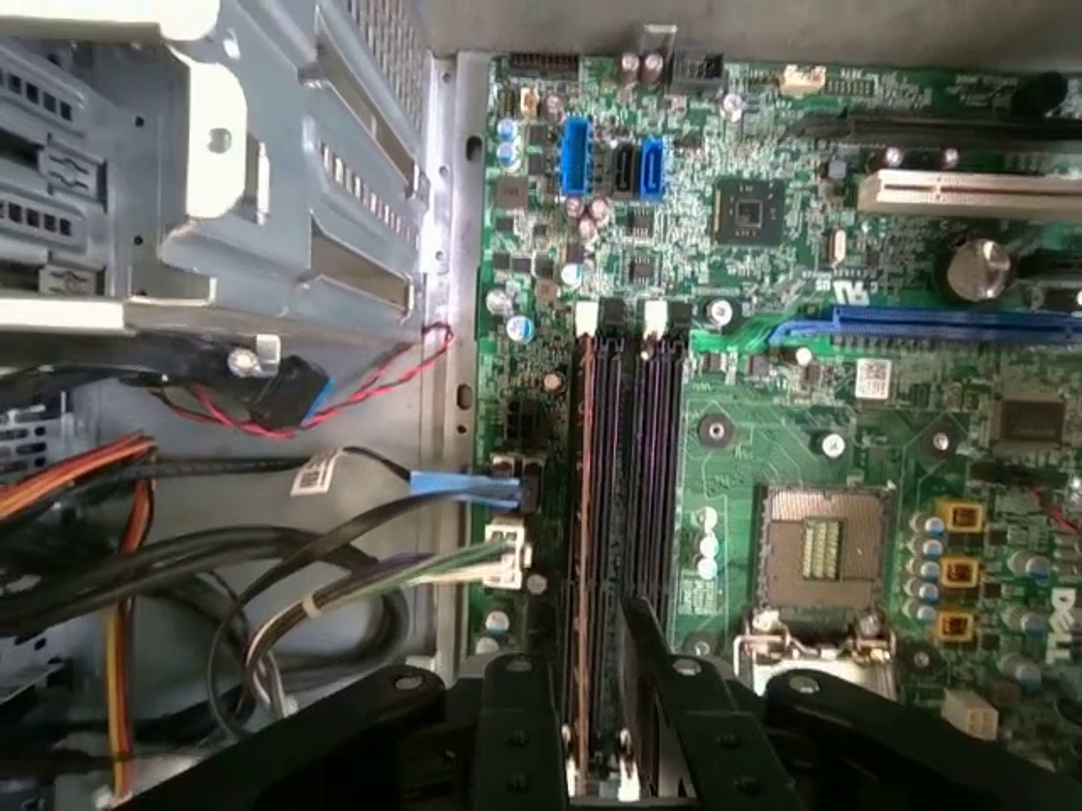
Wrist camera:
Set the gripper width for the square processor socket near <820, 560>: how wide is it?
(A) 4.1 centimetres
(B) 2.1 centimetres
A
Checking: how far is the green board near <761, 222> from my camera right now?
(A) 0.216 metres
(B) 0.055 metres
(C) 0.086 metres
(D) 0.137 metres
A
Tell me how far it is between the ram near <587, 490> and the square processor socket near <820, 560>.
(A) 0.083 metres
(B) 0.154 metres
A
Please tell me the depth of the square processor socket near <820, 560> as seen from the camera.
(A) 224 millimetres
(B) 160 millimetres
A
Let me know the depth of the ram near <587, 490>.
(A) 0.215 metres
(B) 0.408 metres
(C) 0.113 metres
A
